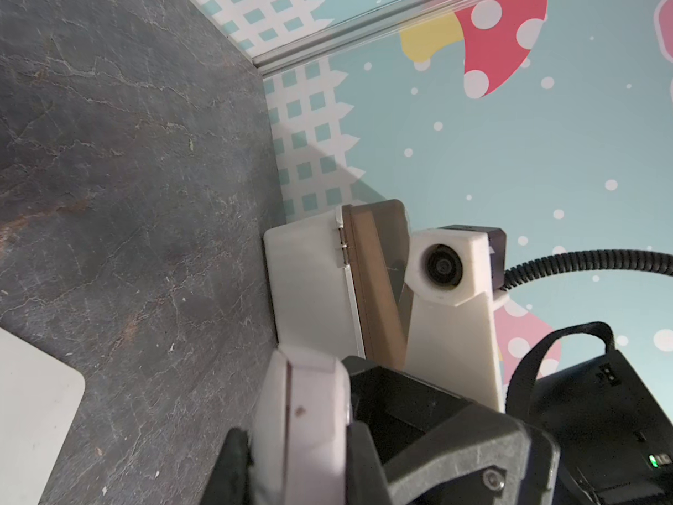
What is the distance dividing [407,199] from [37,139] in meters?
0.578

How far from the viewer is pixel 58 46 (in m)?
0.258

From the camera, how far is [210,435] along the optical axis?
1.210ft

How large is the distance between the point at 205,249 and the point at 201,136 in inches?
5.44

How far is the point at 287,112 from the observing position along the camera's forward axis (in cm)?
75.0

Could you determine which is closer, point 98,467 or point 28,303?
point 28,303

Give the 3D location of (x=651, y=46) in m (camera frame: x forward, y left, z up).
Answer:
(0.619, -0.473, 0.294)

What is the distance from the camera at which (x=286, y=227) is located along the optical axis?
1.856 ft

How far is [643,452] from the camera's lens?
211 mm

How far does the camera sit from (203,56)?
0.485m

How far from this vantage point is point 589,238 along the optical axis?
64.3 cm

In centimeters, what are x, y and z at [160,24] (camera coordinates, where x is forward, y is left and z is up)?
(39.8, 20.3, 24.7)

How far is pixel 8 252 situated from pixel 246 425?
321mm

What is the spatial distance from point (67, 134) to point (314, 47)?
22.14 inches

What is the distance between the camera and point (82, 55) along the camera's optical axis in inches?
10.99

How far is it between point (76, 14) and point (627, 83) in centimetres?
74.8

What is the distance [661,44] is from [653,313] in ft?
1.249

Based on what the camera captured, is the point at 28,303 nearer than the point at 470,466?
No

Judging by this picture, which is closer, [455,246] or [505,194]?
[455,246]

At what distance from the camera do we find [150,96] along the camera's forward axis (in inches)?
14.22

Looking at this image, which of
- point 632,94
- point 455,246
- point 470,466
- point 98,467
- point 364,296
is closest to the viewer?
point 470,466

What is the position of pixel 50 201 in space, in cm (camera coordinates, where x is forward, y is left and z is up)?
(23.4, 19.9, 3.3)

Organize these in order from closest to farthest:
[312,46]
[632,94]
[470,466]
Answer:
[470,466], [632,94], [312,46]
